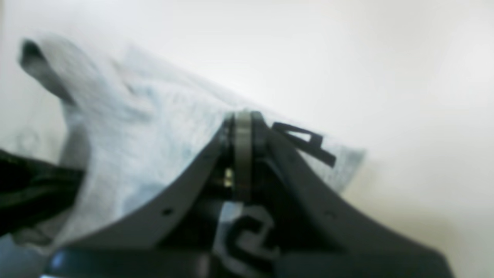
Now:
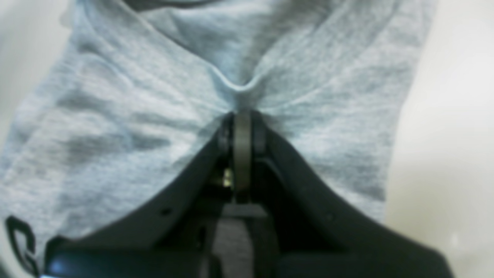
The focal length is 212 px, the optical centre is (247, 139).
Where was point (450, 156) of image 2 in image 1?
[458, 52]
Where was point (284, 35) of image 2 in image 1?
out of view
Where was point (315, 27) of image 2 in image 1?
out of view
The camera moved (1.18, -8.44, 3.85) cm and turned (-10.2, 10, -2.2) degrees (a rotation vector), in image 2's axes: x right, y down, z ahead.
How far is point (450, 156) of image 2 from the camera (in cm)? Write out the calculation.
Same point in image 1: (458, 52)
Lens distortion: small
Corrected for the turn = (458, 52) rotated by (10.2, -10, 2.2) degrees = (411, 28)
Disparity in y = 28 - 156 = -128 px
Pixels from centre = 28 - 139 = -111 px
Depth = (focal length * move down - pixels from centre * move ahead) / disparity = (212 * (-8.44) - (-111) * 3.85) / (-128) = (-1789.28 - (-427.35)) / (-128) = -1361.93 / (-128) = 10.6 cm
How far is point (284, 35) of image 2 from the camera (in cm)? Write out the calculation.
Same point in image 1: out of view, so can't triangulate
Depth by eye ≈ 10.5 cm
